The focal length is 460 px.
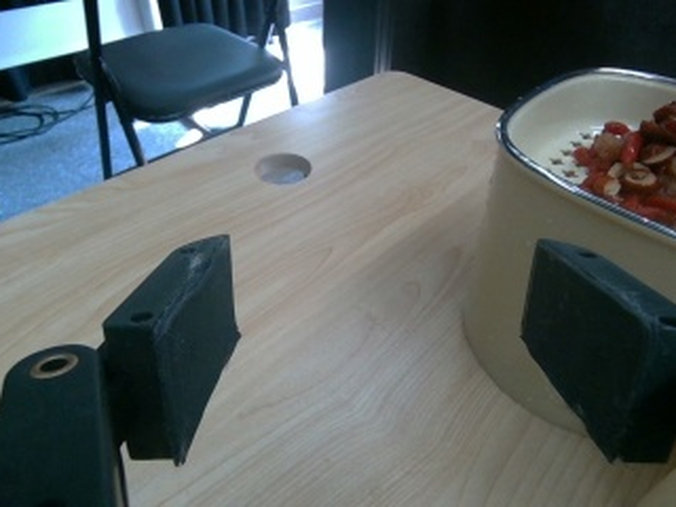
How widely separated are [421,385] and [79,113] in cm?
185.5

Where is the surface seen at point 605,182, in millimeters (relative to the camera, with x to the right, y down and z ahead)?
(118, -31, 201)

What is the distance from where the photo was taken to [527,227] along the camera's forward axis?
0.190m

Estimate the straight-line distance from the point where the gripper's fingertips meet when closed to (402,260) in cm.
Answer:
21.0

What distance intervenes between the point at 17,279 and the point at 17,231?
5.5 cm

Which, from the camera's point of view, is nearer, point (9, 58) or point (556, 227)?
point (556, 227)

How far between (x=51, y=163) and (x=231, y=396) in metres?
1.528

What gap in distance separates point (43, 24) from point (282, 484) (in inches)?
68.05

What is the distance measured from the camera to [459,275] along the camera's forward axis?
312 millimetres

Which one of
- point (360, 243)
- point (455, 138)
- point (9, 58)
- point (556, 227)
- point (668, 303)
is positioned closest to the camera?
point (668, 303)

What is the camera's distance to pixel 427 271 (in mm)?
314

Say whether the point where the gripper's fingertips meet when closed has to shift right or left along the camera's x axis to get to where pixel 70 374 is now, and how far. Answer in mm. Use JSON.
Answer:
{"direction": "left", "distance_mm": 47}

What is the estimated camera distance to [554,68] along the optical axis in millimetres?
1195

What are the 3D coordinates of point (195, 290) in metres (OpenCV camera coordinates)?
(-0.025, 0.006, 0.080)

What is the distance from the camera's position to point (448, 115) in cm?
48.2

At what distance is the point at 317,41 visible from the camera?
88.30 inches

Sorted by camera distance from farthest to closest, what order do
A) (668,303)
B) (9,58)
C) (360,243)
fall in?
(9,58) → (360,243) → (668,303)

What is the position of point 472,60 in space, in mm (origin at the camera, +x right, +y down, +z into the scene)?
(400, -576, 1360)

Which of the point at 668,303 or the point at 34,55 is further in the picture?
the point at 34,55

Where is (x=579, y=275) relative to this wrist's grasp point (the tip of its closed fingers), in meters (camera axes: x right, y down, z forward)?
(0.034, -0.004, -0.031)

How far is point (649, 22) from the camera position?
1.004 meters

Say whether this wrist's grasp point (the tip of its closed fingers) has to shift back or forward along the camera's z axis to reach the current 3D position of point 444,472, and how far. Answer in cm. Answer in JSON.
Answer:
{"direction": "forward", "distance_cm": 10.3}

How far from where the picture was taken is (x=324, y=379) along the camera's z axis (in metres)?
0.252

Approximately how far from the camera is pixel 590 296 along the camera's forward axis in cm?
8.0

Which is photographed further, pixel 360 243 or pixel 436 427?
pixel 360 243

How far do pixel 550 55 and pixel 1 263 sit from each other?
4.229 ft

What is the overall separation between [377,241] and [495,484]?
0.574ft
